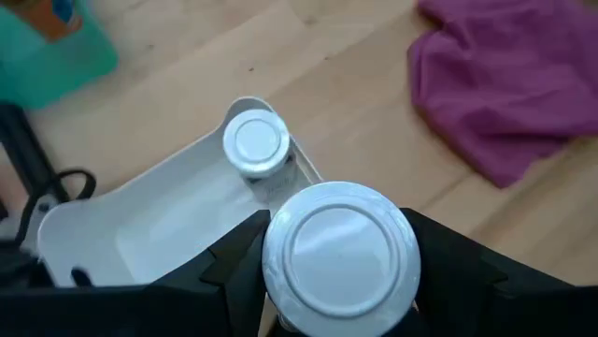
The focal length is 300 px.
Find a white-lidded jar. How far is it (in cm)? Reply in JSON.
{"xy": [341, 248], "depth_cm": 8.5}
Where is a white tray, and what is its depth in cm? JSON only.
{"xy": [140, 233], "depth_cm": 29.3}
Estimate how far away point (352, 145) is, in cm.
32.2
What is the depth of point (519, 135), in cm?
31.3
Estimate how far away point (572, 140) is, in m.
0.330
